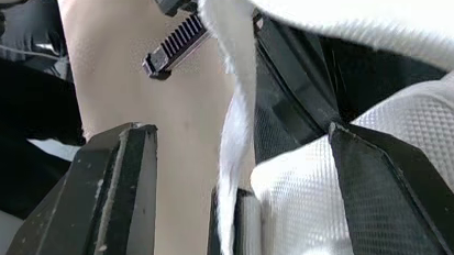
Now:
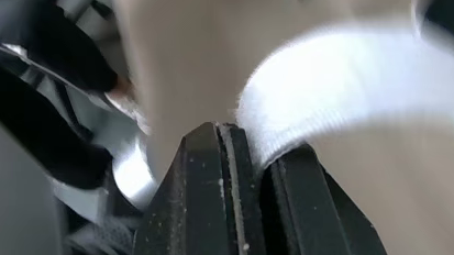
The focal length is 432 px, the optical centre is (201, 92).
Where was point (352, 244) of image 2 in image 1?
on the gripper
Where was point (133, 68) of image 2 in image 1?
[87, 113]
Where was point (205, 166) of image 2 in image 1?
on the gripper
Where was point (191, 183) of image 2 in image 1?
on the gripper
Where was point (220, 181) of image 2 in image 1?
on the gripper
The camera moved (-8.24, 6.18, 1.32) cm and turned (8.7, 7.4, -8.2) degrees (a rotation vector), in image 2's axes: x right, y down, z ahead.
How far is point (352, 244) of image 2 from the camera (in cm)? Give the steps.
Match in image 1: it moves with the camera, so can't triangulate
Estimated depth ~ 6.2 cm
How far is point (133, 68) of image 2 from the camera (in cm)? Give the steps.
Match in image 1: (87, 113)
Lens distortion: small
With the camera's turn undone = (87, 113) rotated by (-8.7, -7.4, 8.2) degrees = (16, 160)
Parallax in x = 16 - 133 = -117 px
Pixels from centre = 16 - 201 = -185 px
Depth = (focal length * move right - pixels from centre * move ahead) / parallax = (432 * (-8.24) - (-185) * 1.32) / (-117) = (-3559.68 - (-244.2)) / (-117) = -3315.48 / (-117) = 28.3 cm
